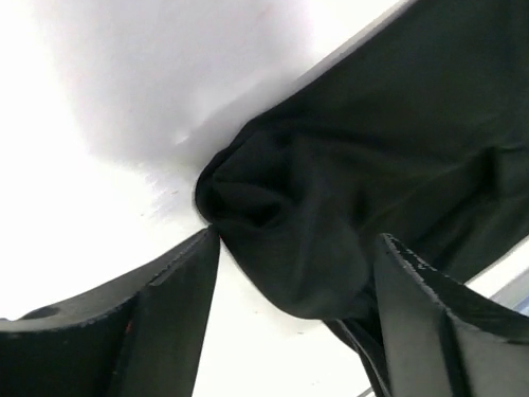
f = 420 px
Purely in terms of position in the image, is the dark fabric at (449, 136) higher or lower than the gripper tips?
higher
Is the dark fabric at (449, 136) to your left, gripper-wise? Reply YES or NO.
NO
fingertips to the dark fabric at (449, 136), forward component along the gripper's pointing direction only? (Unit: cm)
7.8 cm
